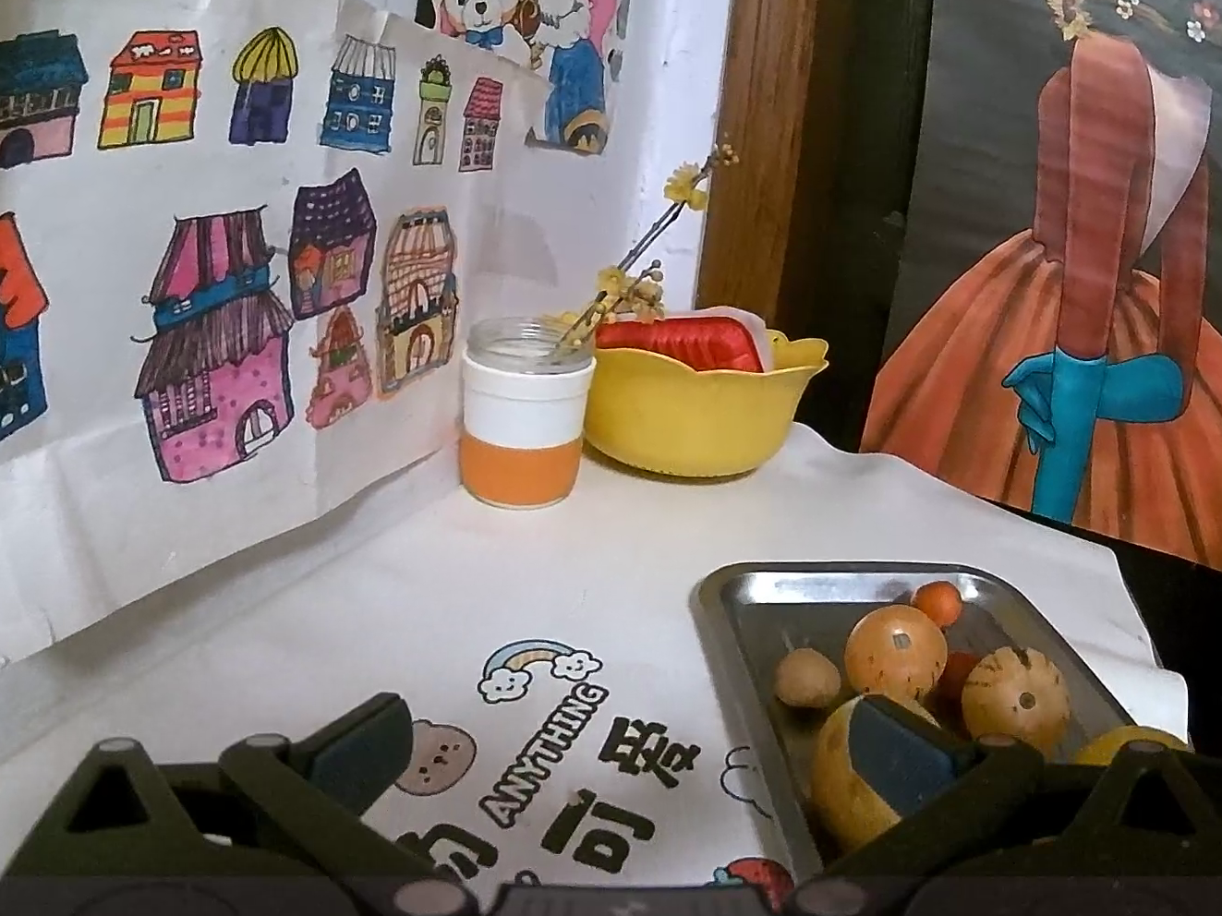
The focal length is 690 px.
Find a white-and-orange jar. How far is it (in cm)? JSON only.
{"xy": [524, 391], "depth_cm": 39.5}
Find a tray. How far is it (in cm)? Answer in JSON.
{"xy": [755, 612], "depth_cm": 36.5}
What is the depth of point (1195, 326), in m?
0.610
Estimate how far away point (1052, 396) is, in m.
0.725
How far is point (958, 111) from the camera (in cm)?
62.5
